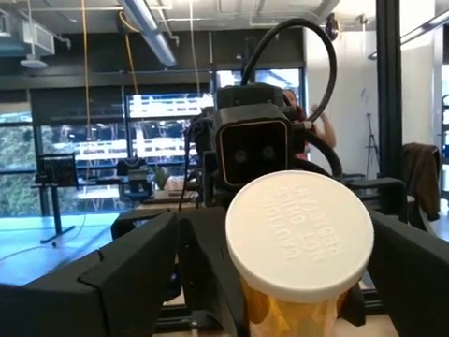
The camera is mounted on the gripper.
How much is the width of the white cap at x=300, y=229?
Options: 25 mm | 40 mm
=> 40 mm
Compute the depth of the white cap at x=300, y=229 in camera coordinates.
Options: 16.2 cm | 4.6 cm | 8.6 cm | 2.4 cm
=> 8.6 cm
